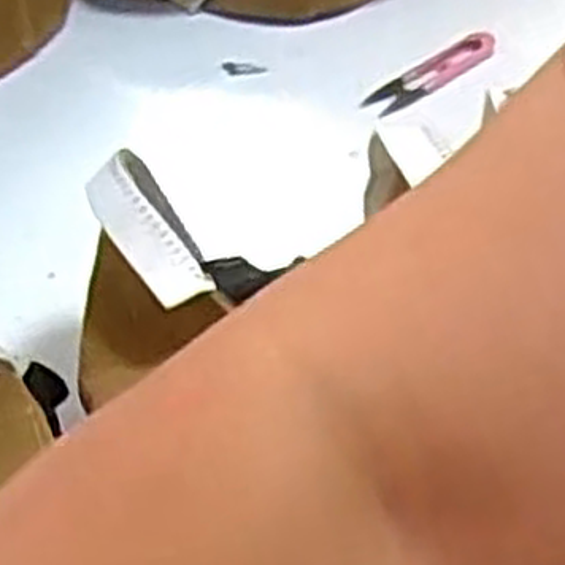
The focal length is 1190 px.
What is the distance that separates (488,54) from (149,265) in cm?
41.1

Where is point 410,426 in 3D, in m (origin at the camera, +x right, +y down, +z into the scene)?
(0.022, 0.025, 0.219)

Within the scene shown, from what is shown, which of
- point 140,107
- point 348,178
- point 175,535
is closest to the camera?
point 175,535

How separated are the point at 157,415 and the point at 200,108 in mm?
516

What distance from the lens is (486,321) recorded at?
0.212 metres

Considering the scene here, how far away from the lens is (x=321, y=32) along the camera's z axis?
771 millimetres

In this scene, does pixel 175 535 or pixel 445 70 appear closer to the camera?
pixel 175 535

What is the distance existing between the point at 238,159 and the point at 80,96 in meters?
0.110

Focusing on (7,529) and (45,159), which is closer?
(7,529)

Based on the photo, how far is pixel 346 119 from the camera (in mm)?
704

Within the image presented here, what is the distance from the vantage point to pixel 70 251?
60.4 centimetres

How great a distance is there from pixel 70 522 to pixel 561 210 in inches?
4.25

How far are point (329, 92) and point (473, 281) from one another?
1.700 ft

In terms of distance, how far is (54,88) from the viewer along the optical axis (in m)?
0.721

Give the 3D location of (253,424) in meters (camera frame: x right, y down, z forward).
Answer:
(-0.006, 0.026, 0.227)

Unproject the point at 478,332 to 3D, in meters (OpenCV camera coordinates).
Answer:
(0.033, 0.008, 0.213)

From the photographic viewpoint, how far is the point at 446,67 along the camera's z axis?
0.736 m

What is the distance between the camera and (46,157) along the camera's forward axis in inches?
27.04

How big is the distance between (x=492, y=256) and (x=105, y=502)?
8.6cm

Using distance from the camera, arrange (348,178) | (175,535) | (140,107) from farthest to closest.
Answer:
(140,107)
(348,178)
(175,535)

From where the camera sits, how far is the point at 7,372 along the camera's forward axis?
0.418 metres

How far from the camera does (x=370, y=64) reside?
0.746 metres

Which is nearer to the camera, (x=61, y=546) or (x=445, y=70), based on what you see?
(x=61, y=546)
